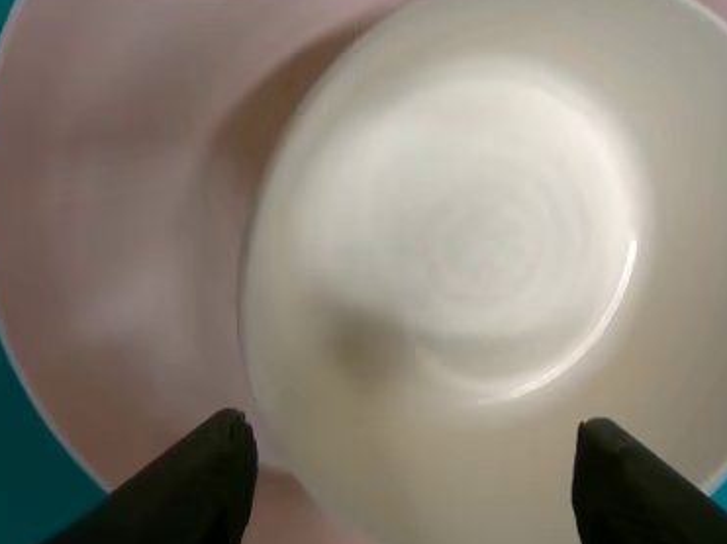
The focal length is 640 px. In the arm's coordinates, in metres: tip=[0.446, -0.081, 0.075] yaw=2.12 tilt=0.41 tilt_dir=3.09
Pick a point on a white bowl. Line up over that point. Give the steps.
White bowl: pixel (524, 237)
Spot straight below the gripper: (347, 315)
Offset right in the image: about 0.048 m
Offset up in the image: about 0.020 m
Image right, in the arm's axes = (cos(yaw), sin(yaw)) = (cos(2.12), sin(2.12)) = (-0.522, 0.853)
Image up, in the arm's axes = (-sin(yaw), cos(yaw)) = (-0.853, -0.522)
Move = offset right * image right + offset up * image up = 0.048 * (-0.522, 0.853) + 0.020 * (-0.853, -0.522) = (-0.042, 0.031) m
New position = tip + move = (0.446, -0.081) + (-0.042, 0.031) = (0.404, -0.050) m
Distance to move = sqrt((-0.042)^2 + 0.031^2) = 0.052 m
Lined up to begin with (within 0.02 m)? 0.052 >= 0.02, so no
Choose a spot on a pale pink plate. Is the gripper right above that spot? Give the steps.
Pale pink plate: pixel (112, 200)
Spot straight below the gripper: (347, 315)
Offset right in the image: about -0.054 m
Offset up in the image: about 0.031 m
Image right, in the arm's axes = (cos(yaw), sin(yaw)) = (cos(2.12), sin(2.12)) = (-0.522, 0.853)
Image up, in the arm's axes = (-sin(yaw), cos(yaw)) = (-0.853, -0.522)
Move = offset right * image right + offset up * image up = -0.054 * (-0.522, 0.853) + 0.031 * (-0.853, -0.522) = (0.002, -0.062) m
New position = tip + move = (0.446, -0.081) + (0.002, -0.062) = (0.448, -0.143) m
Distance to move = sqrt(0.002^2 + (-0.062)^2) = 0.062 m
Lined up (within 0.02 m)? 0.062 >= 0.02, so no
